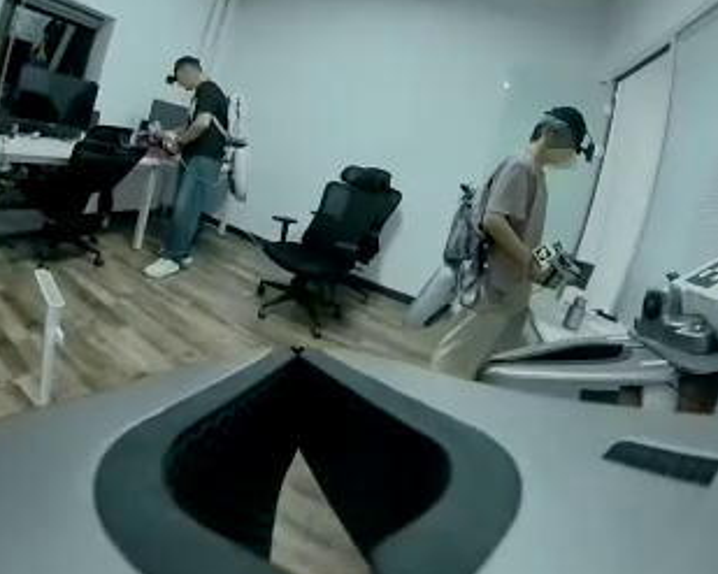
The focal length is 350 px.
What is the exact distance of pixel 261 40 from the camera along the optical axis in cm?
301.0

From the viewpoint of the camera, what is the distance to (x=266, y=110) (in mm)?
3212

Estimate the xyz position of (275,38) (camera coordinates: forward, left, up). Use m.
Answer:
(2.969, 0.840, 2.581)

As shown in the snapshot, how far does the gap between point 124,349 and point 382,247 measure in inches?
91.89

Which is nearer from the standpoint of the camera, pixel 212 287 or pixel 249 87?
pixel 212 287

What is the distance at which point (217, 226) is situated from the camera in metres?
3.719

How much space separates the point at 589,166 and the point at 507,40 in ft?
4.252

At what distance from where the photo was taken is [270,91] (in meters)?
3.145

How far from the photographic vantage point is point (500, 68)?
8.531 ft

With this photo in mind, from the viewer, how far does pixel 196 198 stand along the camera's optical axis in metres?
2.323

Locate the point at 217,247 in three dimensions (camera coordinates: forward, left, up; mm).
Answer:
(3225, 1362, 337)

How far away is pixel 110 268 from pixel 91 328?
29.35 inches

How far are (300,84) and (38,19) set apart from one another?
2.467m

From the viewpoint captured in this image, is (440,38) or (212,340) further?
(440,38)

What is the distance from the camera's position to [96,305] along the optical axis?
1742 millimetres

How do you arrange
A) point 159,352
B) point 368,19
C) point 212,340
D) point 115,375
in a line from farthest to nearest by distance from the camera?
1. point 368,19
2. point 212,340
3. point 159,352
4. point 115,375

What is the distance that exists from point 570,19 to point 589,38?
236 mm

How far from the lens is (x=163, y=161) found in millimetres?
2294

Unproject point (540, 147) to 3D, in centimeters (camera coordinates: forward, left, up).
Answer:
(136.6, -79.7, 54.8)

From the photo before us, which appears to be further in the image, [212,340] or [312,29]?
[312,29]

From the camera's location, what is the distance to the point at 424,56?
2.725m

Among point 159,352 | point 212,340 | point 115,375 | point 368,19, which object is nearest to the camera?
point 115,375

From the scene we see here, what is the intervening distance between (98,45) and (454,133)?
3231 mm
